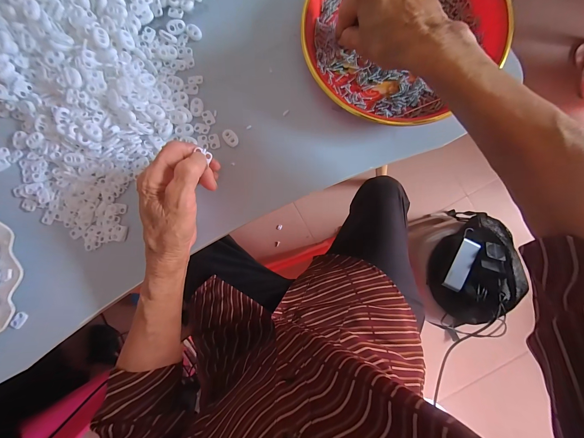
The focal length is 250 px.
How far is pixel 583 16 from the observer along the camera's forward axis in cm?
110.2

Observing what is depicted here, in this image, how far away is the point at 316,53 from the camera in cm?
29.9

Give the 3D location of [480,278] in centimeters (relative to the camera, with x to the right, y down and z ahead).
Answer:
(45.7, 14.5, 61.4)

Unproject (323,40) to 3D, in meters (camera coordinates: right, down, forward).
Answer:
(0.038, -0.214, 0.303)

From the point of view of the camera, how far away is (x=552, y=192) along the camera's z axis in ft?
0.600

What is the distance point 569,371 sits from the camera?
0.588 ft

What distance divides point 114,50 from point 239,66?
143 mm

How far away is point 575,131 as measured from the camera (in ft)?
0.566

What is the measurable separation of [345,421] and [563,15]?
1.827 metres

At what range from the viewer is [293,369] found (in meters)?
0.276

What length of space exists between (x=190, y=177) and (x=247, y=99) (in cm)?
13.5

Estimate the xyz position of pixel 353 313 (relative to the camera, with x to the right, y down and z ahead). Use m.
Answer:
(0.099, 0.154, 0.411)

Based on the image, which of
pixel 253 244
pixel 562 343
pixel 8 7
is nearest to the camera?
pixel 562 343

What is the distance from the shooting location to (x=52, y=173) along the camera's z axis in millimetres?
301

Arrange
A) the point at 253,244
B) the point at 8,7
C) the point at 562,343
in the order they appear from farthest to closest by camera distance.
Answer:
1. the point at 253,244
2. the point at 8,7
3. the point at 562,343

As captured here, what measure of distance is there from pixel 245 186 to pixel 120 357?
0.754ft

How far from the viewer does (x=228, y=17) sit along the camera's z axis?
0.313m

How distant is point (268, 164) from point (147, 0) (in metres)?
0.238

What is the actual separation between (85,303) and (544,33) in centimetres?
174.1

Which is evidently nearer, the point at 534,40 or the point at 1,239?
the point at 1,239

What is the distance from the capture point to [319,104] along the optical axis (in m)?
0.302

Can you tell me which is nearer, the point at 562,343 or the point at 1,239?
the point at 562,343
